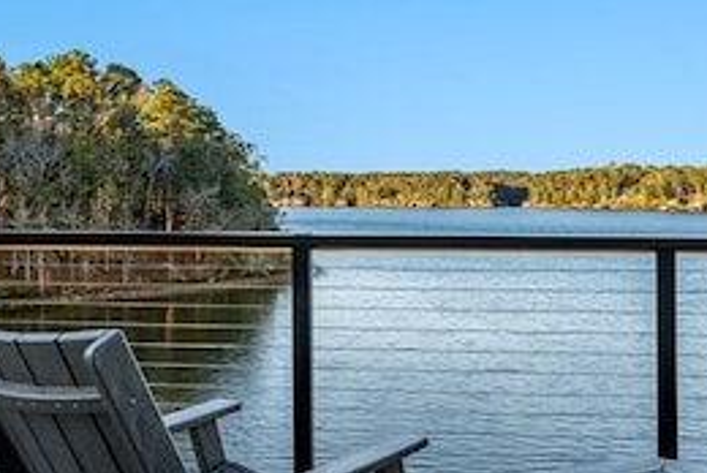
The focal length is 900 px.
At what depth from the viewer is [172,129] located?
35.7 metres

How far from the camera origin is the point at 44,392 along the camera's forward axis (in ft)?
5.92

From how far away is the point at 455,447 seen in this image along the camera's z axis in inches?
483

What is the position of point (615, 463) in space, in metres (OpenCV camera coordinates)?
(0.64, 0.55, 2.12)

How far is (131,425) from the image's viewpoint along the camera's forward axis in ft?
5.54

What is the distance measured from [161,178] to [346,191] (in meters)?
17.1

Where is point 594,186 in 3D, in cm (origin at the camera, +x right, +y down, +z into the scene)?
(353, -73, 1277)

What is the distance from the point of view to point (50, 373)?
1.80m

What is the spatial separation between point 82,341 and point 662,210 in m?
11.1

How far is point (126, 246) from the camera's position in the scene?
3.06 metres

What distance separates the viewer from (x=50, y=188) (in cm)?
3324

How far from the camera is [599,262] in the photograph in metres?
3.08

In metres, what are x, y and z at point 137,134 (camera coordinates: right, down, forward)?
(-7.78, -3.78, 35.01)

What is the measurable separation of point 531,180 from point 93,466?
43.4 feet

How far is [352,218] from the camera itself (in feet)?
73.5
